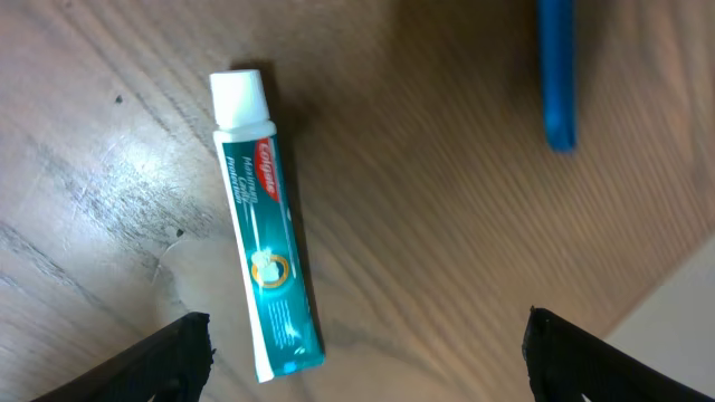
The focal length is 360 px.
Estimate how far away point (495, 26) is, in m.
0.153
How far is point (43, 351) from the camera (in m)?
0.156
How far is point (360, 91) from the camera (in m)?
0.150
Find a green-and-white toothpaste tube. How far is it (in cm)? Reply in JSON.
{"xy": [286, 344], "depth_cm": 16.9}
